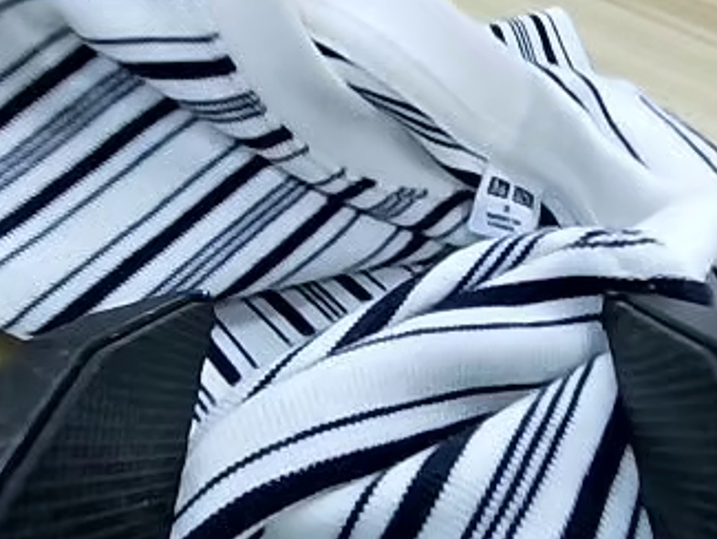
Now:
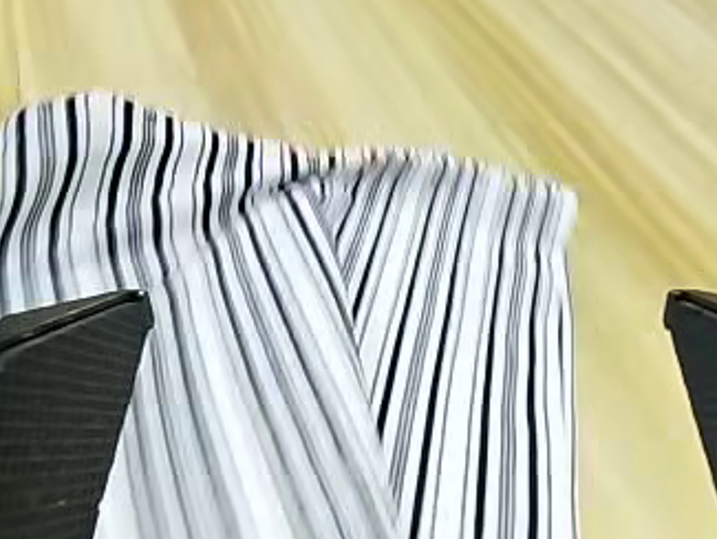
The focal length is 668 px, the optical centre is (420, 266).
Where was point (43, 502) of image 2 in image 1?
on the gripper
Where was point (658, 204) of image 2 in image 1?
out of view
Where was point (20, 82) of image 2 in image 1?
hidden
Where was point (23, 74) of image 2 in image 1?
hidden
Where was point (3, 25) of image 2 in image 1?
hidden
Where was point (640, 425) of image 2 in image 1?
out of view
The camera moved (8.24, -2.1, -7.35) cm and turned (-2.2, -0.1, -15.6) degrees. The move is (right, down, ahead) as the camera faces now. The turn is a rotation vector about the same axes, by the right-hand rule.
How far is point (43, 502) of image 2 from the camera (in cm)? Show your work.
Same point in image 1: it moves with the camera, so can't triangulate
Depth ≈ 7.3 cm
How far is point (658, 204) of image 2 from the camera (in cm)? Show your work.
Same point in image 1: out of view, so can't triangulate
Depth ≈ 35.4 cm
